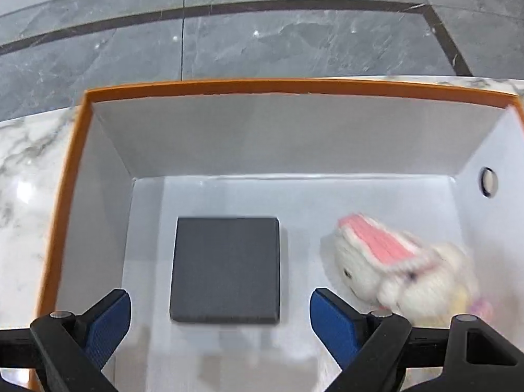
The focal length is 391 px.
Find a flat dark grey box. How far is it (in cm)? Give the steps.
Pixel: (225, 270)
Opposite edges: (172, 270), (280, 270)
Size in pixels = 280 - 172 = 108 px
True size ≈ 7.2 cm
Depth = focal length × true size / size in pixels = 391 × 7.2 / 108 = 26.1 cm
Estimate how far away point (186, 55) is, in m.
0.960
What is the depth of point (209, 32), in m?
0.991
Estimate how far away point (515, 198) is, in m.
0.217
